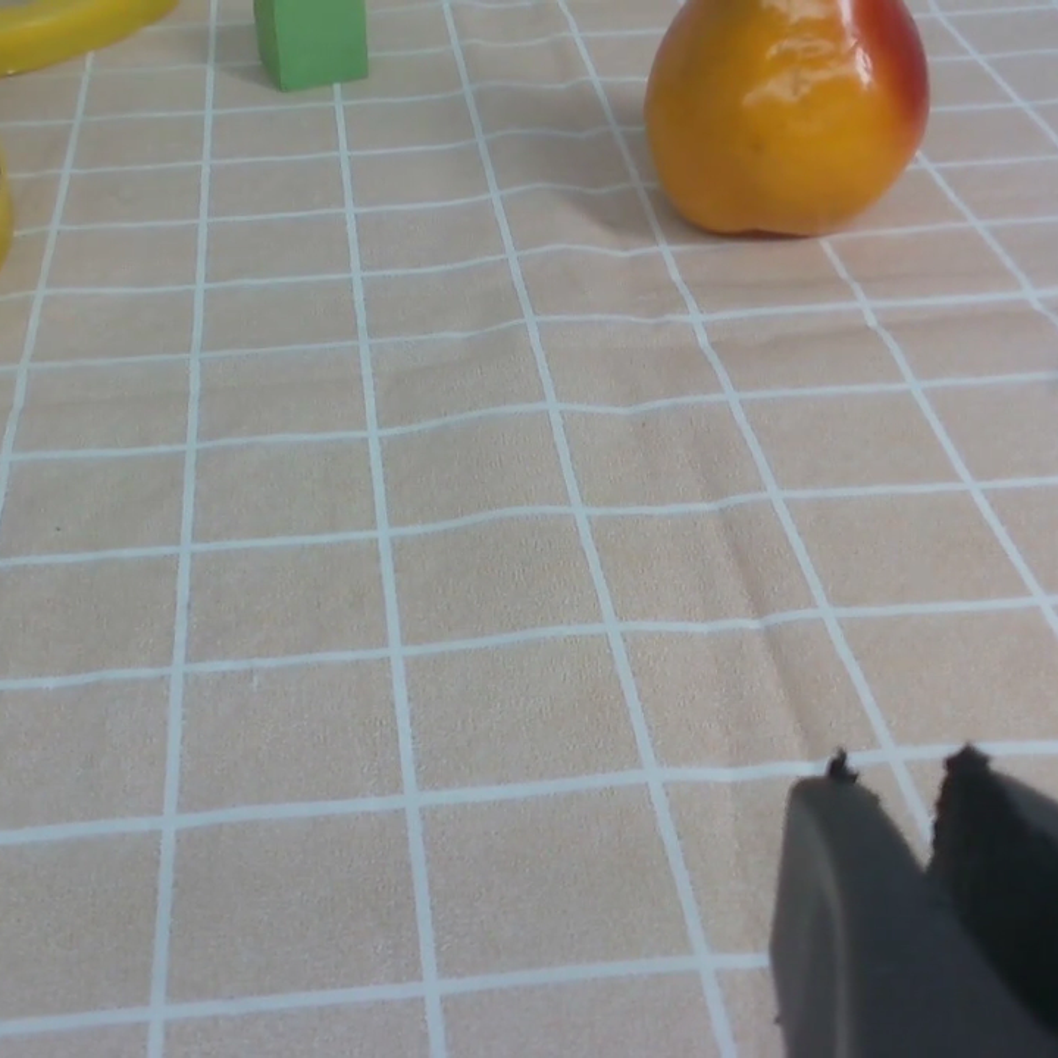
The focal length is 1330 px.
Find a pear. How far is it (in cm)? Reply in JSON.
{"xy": [779, 112], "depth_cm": 36.2}
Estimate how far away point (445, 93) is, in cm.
48.9
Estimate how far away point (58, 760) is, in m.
0.280
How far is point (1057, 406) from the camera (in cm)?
34.1
